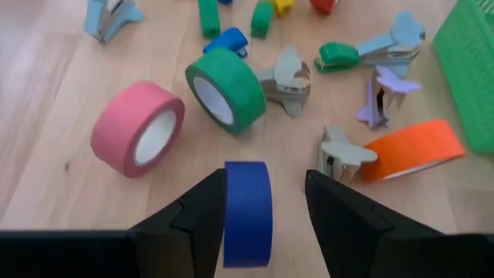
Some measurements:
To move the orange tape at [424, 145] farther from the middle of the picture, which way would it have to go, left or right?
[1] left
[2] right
[2] right

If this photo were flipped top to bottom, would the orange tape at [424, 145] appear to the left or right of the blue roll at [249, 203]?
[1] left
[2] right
[2] right

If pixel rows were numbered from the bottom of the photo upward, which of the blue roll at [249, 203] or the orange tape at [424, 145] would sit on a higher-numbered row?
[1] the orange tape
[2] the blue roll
[1] the orange tape

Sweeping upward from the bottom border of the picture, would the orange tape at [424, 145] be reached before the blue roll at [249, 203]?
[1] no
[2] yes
[1] no

